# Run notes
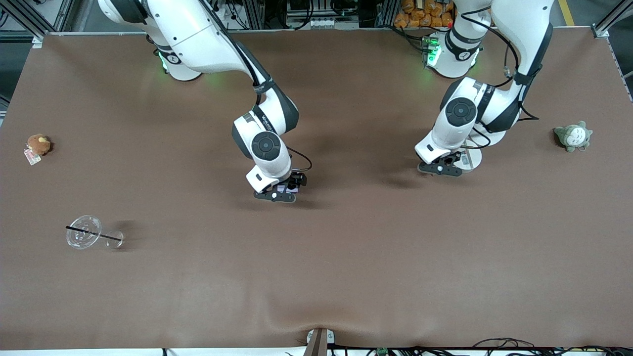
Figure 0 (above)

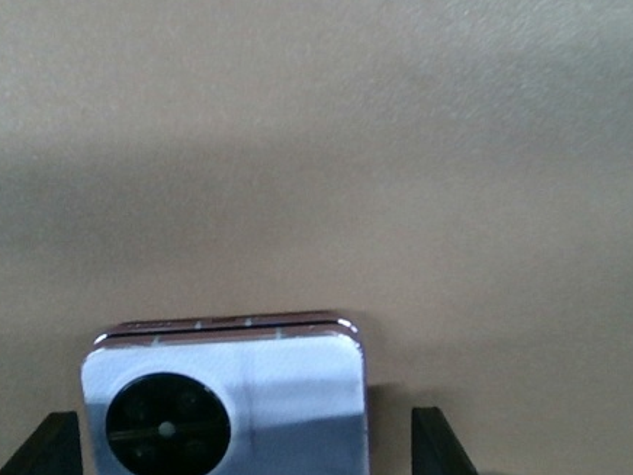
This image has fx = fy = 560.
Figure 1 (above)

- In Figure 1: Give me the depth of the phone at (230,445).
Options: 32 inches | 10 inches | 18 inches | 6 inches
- 6 inches
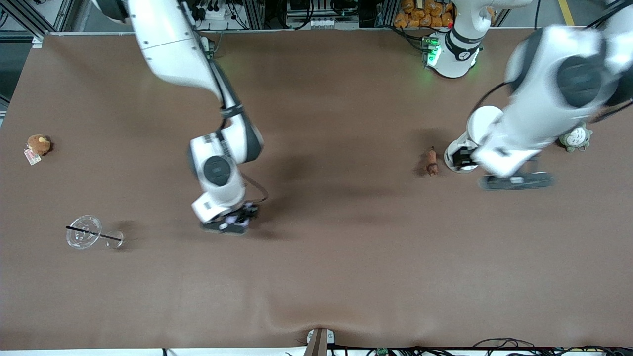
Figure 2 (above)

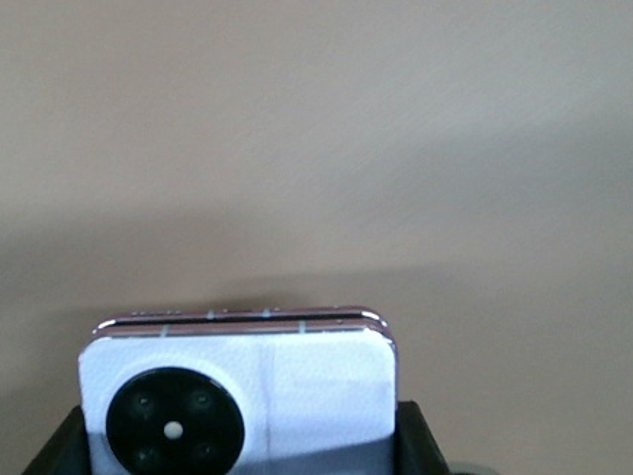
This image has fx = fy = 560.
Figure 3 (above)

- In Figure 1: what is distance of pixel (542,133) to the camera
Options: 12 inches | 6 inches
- 6 inches
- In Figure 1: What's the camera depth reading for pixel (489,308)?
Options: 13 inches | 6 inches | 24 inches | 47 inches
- 6 inches
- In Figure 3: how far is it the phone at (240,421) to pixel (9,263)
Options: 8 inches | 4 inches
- 4 inches
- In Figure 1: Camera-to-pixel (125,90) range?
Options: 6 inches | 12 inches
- 6 inches
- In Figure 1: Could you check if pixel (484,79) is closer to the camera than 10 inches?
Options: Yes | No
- Yes
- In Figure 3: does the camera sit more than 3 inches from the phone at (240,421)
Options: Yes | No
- Yes
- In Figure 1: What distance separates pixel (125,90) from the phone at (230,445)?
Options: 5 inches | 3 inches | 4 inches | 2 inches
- 4 inches
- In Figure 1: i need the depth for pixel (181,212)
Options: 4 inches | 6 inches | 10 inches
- 6 inches
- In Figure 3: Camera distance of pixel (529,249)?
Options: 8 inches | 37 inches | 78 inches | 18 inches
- 8 inches
